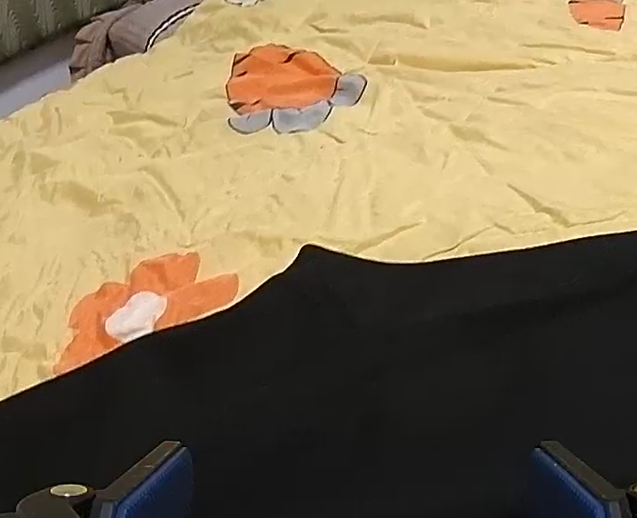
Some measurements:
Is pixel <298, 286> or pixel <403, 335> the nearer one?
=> Pixel <403, 335>
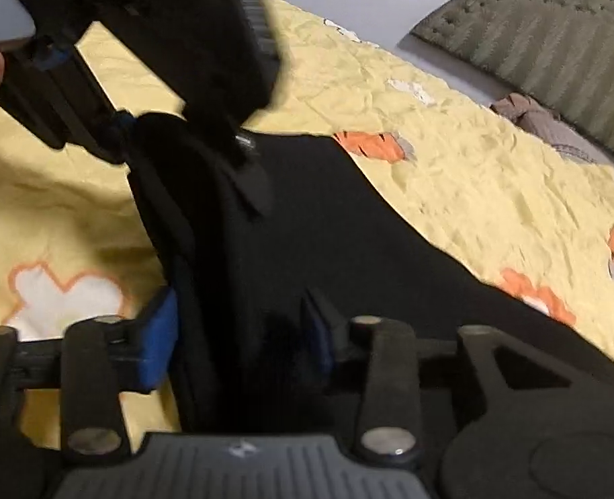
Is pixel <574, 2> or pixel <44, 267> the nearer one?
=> Pixel <44, 267>
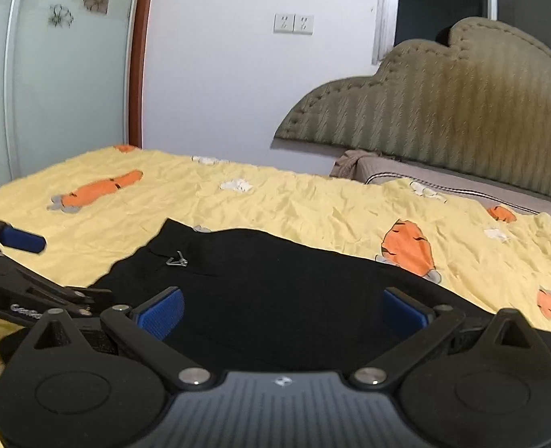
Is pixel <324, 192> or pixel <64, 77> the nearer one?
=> Pixel <324, 192>
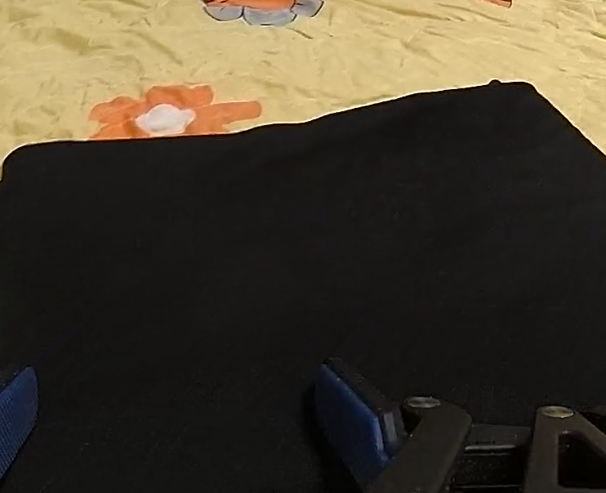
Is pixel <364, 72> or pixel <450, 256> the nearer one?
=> Pixel <450, 256>
